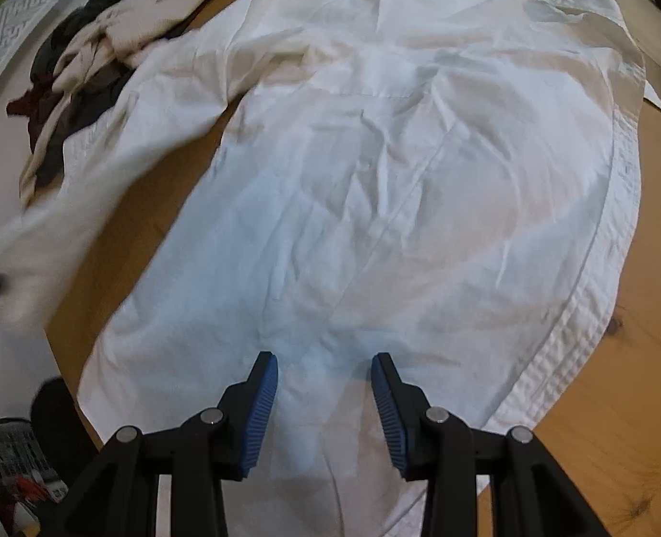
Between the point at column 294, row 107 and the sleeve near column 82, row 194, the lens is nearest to the point at column 294, row 107.
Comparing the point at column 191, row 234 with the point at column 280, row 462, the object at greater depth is the point at column 191, row 234.
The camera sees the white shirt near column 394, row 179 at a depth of 12.3 centimetres.
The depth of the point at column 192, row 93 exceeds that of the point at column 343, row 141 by 2.3 centimetres.
